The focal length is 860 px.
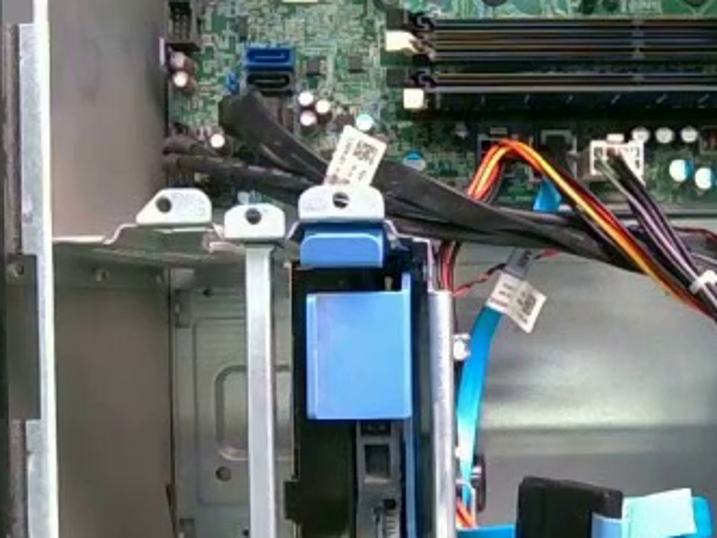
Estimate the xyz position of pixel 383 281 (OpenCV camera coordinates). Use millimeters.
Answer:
(6, 3, 184)

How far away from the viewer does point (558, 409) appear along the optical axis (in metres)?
0.329

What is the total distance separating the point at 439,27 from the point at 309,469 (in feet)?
0.616

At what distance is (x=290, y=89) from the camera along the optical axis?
0.320 m

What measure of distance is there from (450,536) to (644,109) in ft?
0.612

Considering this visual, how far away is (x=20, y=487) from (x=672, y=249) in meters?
0.190

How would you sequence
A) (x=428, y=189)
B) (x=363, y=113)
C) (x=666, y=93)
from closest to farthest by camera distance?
(x=428, y=189) < (x=666, y=93) < (x=363, y=113)

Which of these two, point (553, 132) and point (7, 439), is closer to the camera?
point (7, 439)

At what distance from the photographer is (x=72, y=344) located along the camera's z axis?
0.242m

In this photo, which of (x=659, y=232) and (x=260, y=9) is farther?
(x=260, y=9)

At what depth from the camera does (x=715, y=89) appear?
285 mm

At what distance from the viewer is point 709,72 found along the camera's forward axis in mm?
302

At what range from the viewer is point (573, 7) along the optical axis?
12.43 inches

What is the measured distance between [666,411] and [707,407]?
0.017m

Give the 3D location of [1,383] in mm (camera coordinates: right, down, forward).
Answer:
(-67, 22, 168)

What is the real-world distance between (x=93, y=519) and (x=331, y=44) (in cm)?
18.3

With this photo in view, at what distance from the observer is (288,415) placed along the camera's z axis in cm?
18.6

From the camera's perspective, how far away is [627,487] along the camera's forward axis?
0.326 meters

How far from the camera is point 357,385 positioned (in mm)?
177

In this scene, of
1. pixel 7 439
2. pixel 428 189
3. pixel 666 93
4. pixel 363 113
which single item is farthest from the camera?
pixel 363 113

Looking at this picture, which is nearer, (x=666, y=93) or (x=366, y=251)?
(x=366, y=251)

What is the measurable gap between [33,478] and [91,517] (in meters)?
0.079

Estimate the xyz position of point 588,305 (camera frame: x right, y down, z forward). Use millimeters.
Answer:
(91, 14, 330)
